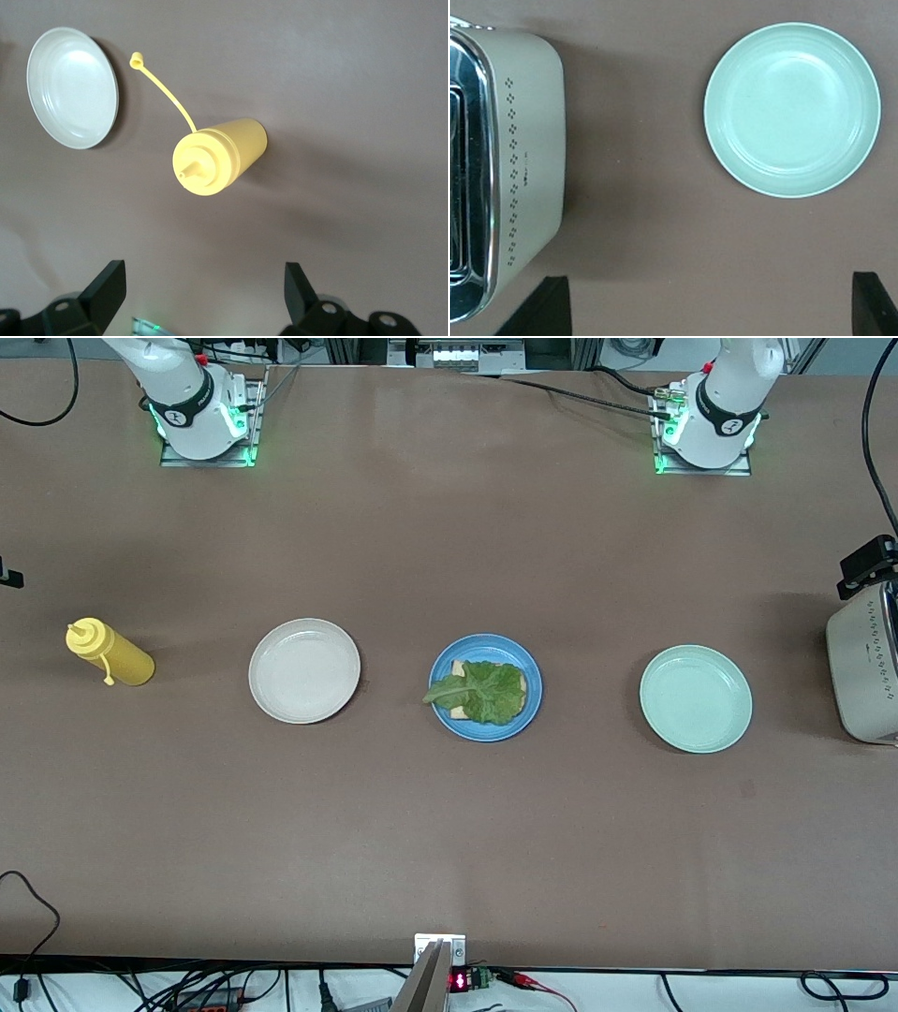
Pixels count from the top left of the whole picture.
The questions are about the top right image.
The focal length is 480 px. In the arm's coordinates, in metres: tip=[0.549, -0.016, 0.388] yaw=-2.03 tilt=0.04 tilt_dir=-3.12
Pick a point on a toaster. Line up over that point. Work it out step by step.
Toaster: at (519, 150)
Where the gripper would land: (730, 118)
Gap right in the image ~ -0.184 m
Gap up in the image ~ -0.006 m
Image right, in the arm's axes = (cos(yaw), sin(yaw)) = (cos(-2.03), sin(-2.03)) = (-0.443, -0.896)
Image up, in the arm's axes = (-sin(yaw), cos(yaw)) = (0.896, -0.443)
Move = gap right * image right + gap up * image up = -0.184 * (-0.443, -0.896) + (-0.006) * (0.896, -0.443) = (0.076, 0.168) m
Goal = tip + move = (0.549, -0.016) + (0.076, 0.168) = (0.625, 0.152) m
Length of the move = sqrt(0.076**2 + 0.168**2) = 0.184 m
Lined up already (within 0.02 m)? 0.184 >= 0.02, so no
